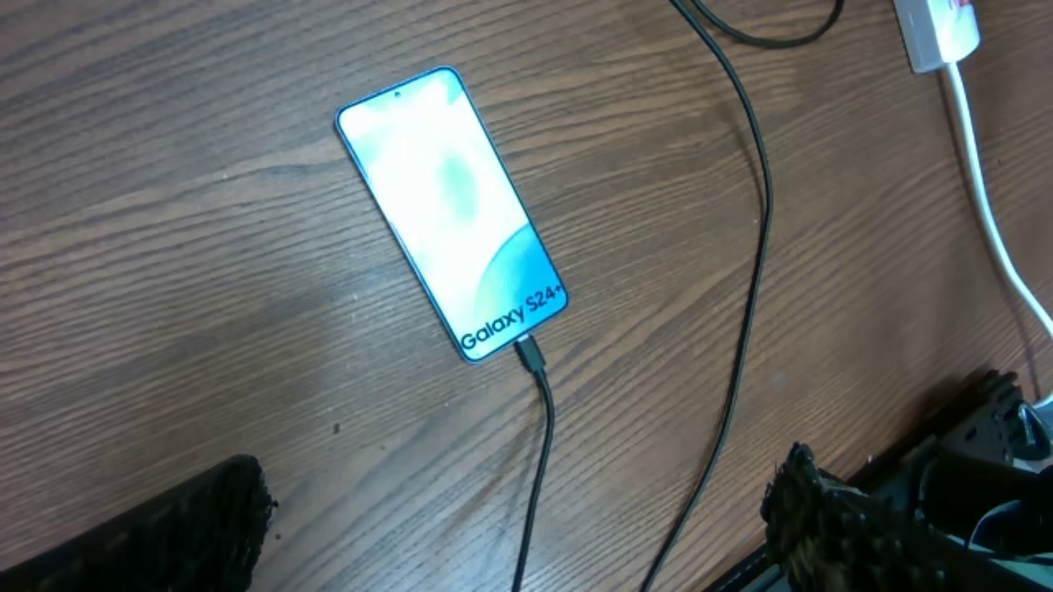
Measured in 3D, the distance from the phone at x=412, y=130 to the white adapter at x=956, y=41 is 46 cm.
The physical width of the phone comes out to 7 cm.
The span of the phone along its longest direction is 16 cm.
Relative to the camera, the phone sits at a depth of 29 cm.
